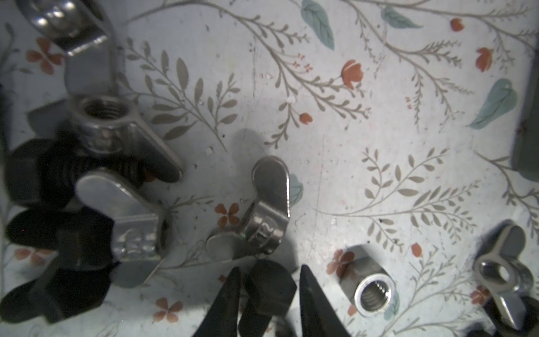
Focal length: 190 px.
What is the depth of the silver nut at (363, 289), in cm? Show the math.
Physical span ~ 2.3 cm
Edges: (349, 300), (386, 273)
Apparent span = sqrt((386 - 349)**2 + (300 - 273)**2) = 46 px
Depth = focal length * physical span / apparent span = 190 * 2.3 / 46 = 9.5 cm
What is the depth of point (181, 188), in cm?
8.7
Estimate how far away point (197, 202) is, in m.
0.089
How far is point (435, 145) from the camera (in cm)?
10.5
